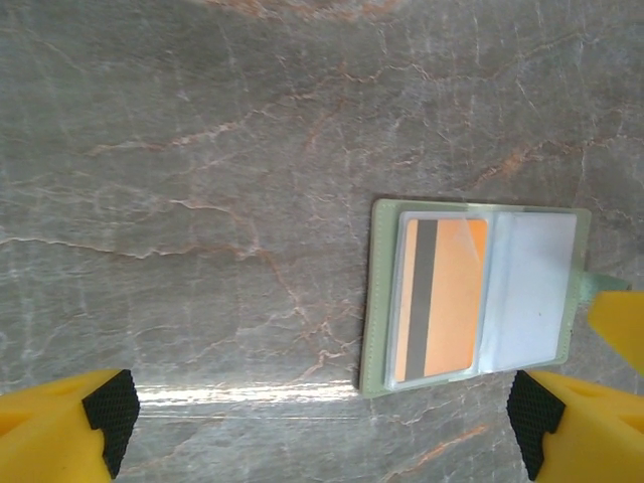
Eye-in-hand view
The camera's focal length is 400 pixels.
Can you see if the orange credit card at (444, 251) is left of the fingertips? No.
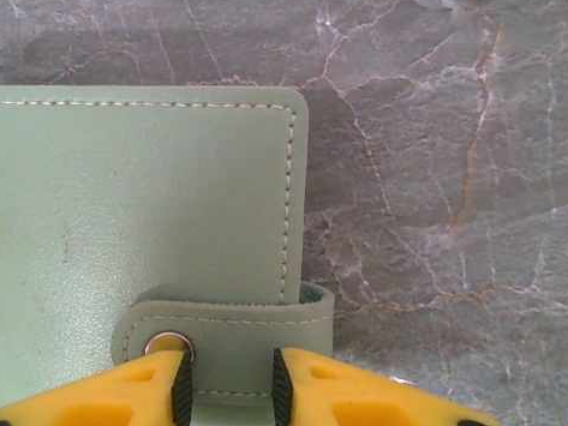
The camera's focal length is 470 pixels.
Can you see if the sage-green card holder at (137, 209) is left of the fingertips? Yes.
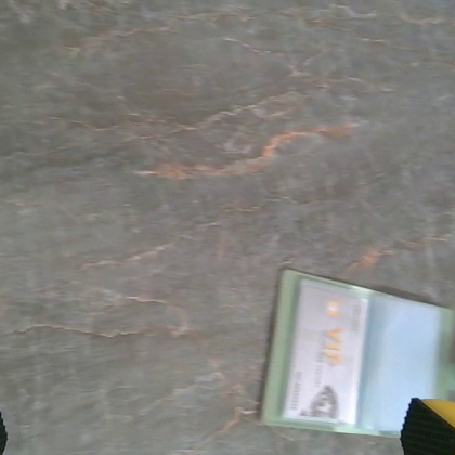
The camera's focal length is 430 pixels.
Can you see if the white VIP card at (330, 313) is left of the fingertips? No.
